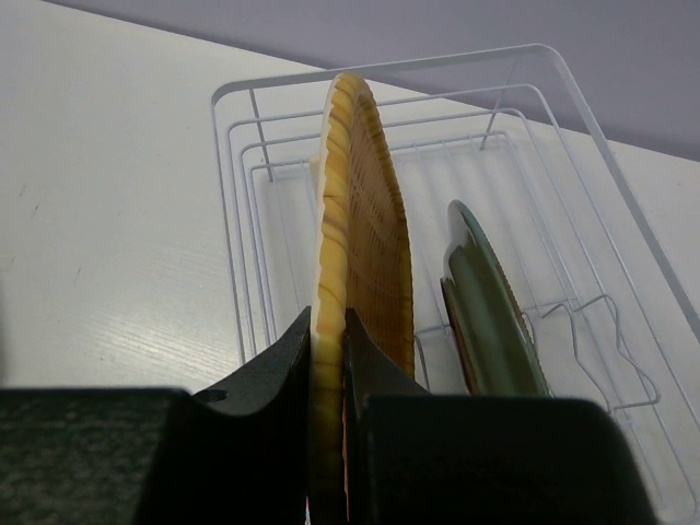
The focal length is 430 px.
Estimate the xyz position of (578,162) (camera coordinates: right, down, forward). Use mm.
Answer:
(255, -114, 471)

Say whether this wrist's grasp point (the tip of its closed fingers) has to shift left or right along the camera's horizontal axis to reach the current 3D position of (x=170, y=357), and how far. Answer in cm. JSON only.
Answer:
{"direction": "left", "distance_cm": 14.9}

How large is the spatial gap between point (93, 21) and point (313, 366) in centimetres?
61.4

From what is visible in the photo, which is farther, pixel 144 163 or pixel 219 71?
pixel 219 71

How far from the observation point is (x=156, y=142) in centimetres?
45.9

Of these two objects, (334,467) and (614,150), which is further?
(614,150)

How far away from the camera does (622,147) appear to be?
0.482 m

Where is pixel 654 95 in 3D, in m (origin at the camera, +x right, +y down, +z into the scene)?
(0.317, -0.175, 0.437)

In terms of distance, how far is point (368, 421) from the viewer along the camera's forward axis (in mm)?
41

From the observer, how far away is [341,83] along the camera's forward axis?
161mm

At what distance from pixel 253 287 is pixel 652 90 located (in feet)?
1.470

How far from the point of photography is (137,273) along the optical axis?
399 mm

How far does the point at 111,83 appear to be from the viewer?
489 millimetres

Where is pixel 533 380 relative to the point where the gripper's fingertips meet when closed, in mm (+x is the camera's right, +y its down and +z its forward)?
(75, 25, 10)

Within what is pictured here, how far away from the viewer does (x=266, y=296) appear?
1.297 feet

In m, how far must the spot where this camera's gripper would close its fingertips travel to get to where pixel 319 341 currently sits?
0.035

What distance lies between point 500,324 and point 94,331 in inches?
13.80

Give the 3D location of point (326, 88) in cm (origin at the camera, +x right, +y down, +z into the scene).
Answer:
(-2.6, -20.8, 50.0)

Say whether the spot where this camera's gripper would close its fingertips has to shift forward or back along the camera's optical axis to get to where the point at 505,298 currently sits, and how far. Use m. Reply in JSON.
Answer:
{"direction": "forward", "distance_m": 0.029}

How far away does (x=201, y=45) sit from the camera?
0.516 meters

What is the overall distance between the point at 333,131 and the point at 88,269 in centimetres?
35.2

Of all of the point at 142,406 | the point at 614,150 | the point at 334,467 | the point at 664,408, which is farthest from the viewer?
the point at 614,150

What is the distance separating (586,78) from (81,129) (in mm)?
540

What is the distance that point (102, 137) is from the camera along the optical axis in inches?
18.05

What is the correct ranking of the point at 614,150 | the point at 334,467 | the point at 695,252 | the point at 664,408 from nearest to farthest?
the point at 334,467 → the point at 664,408 → the point at 695,252 → the point at 614,150

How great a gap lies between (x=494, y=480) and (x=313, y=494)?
0.262 ft

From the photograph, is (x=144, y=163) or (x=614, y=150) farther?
(x=614, y=150)
